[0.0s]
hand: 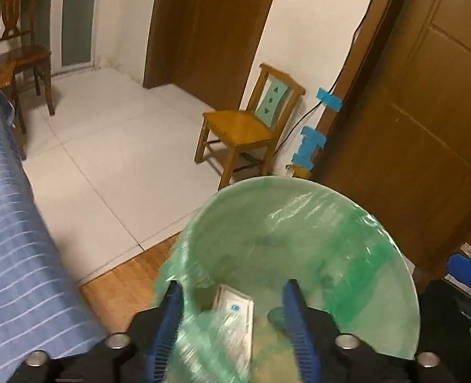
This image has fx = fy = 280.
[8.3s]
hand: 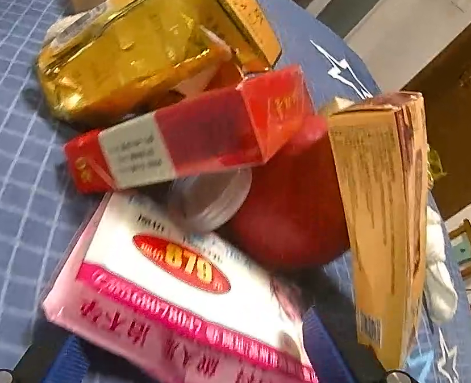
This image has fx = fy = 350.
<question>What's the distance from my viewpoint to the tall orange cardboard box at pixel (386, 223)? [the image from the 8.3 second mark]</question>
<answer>Roughly 12 centimeters</answer>
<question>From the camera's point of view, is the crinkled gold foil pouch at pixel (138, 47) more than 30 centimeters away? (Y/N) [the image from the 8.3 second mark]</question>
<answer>N</answer>
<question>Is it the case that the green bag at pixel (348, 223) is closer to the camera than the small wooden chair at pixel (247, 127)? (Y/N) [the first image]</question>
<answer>Y</answer>
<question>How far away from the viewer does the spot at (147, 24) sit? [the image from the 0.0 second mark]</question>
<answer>Roughly 161 centimeters</answer>
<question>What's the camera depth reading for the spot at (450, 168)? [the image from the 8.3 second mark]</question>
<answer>Roughly 168 centimeters</answer>
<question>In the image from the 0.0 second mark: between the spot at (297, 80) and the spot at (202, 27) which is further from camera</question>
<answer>The spot at (202, 27)</answer>
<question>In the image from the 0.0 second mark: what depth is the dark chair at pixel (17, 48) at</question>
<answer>Roughly 124 centimeters</answer>
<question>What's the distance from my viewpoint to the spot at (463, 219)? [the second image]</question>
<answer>Roughly 136 centimeters</answer>
